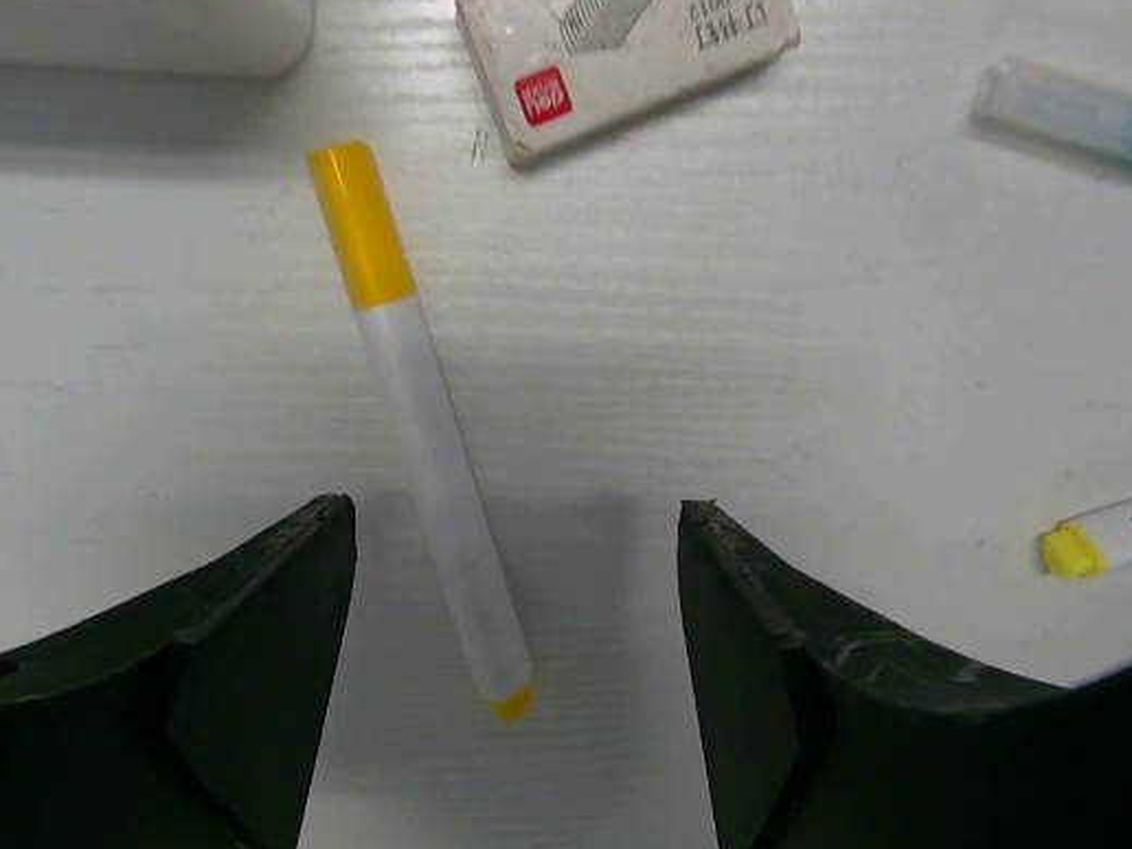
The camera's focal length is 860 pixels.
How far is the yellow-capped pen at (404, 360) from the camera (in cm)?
17.6
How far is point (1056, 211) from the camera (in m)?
0.17
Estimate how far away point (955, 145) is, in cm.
16.9
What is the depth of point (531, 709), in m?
0.20
